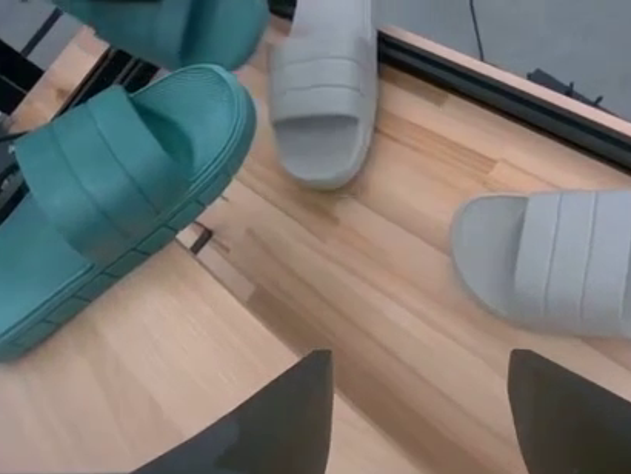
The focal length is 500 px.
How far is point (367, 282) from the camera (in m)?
0.435
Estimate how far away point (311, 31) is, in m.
0.478
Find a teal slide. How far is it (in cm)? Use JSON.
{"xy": [133, 160], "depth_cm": 27.8}
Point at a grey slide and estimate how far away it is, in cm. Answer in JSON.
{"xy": [580, 267], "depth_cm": 32.9}
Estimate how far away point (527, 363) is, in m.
0.099
